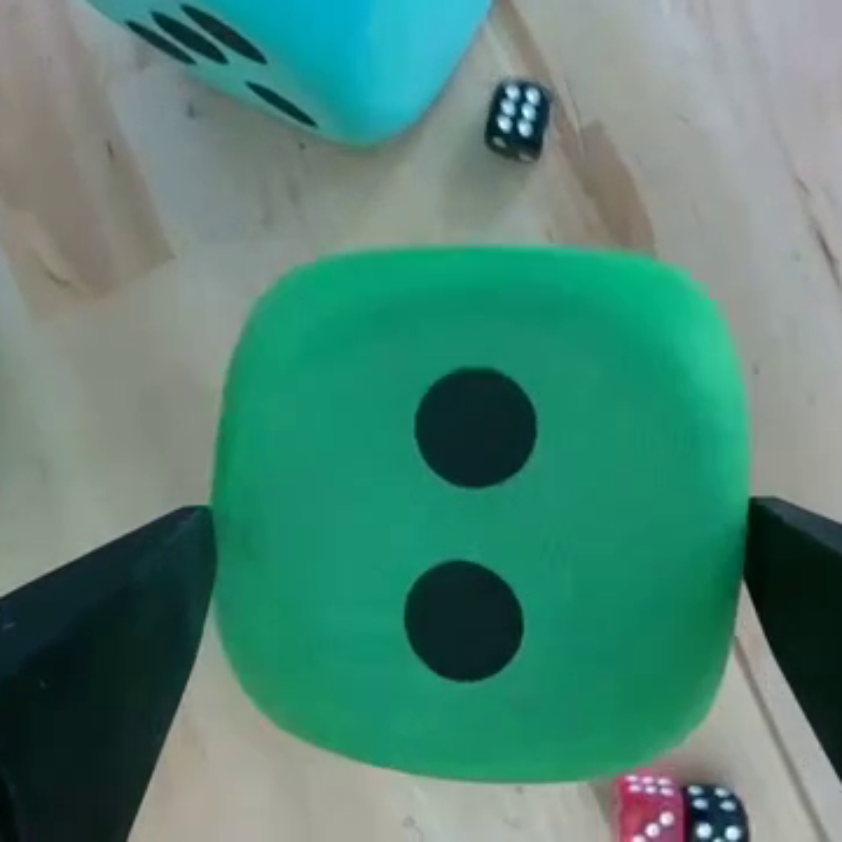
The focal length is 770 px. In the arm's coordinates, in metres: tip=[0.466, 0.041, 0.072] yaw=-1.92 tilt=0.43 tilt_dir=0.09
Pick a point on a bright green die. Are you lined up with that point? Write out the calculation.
Bright green die: at (475, 506)
Where the gripper would land: (499, 548)
Offset right in the picture ≈ -0.003 m
Offset up in the picture ≈ 0.006 m
Picture right, in the arm's axes = (cos(yaw), sin(yaw)) = (cos(-1.92), sin(-1.92)) = (-0.342, -0.940)
Picture up, in the arm's axes = (-sin(yaw), cos(yaw)) = (0.940, -0.342)
Move = offset right × picture right + offset up × picture up = -0.003 × (-0.342, -0.940) + 0.006 × (0.940, -0.342) = (0.007, 0.001) m
Target = tip + move = (0.466, 0.041) + (0.007, 0.001) = (0.473, 0.042) m
Length of the move = √(0.007² + 0.001²) = 0.007 m
Lined up (within 0.02 m)? 0.007 < 0.02, so yes
